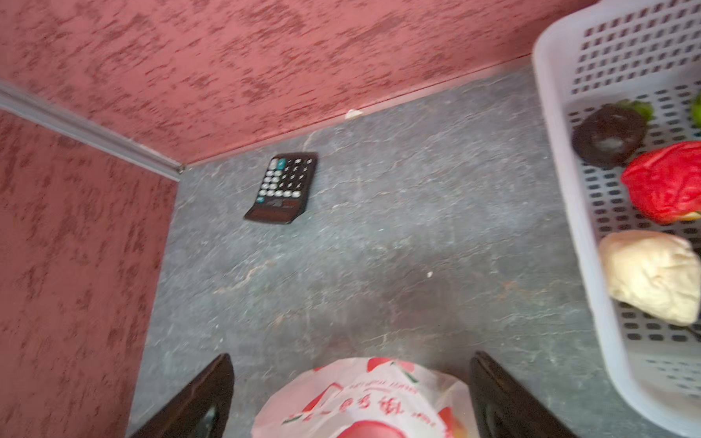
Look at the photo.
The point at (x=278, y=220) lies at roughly 483 mm from the camera.
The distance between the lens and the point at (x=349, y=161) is 487 mm.
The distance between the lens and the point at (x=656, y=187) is 253 mm.
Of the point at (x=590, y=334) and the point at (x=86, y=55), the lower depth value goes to the point at (x=590, y=334).
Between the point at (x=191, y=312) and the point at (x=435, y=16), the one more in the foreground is the point at (x=435, y=16).
